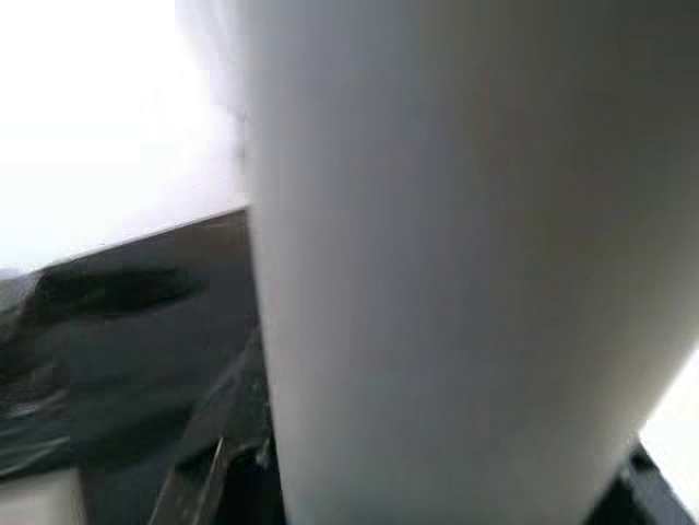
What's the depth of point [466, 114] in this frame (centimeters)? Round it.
4 cm

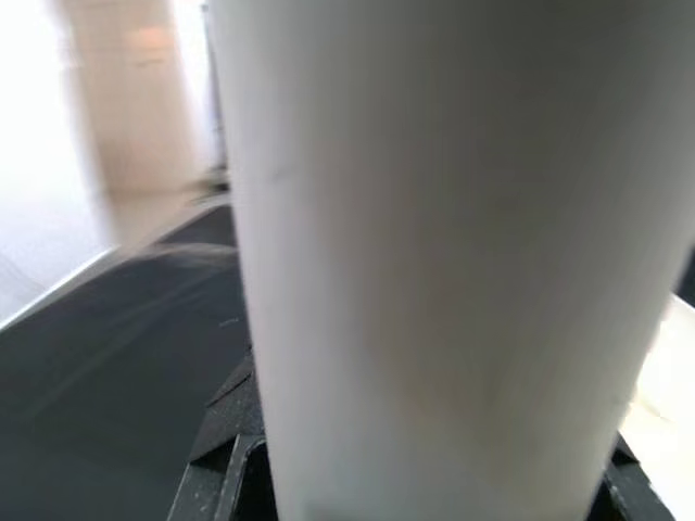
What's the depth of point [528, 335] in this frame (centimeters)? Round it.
5 cm

